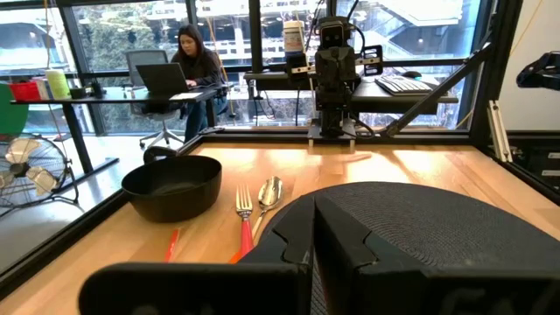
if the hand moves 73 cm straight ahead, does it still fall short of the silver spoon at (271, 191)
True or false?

false

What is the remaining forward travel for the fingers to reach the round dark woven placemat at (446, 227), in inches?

9.6 in

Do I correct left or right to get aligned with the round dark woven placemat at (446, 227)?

right

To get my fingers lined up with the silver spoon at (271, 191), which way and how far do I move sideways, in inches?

left: 1.2 in

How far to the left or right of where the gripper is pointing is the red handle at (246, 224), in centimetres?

left: 6.5 cm

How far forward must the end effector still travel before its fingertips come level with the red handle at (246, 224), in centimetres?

27.0 cm

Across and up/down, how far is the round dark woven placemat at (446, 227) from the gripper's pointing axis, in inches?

right: 8.7 in and down: 6.7 in

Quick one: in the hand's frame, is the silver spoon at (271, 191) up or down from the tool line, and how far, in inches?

down: 6.6 in

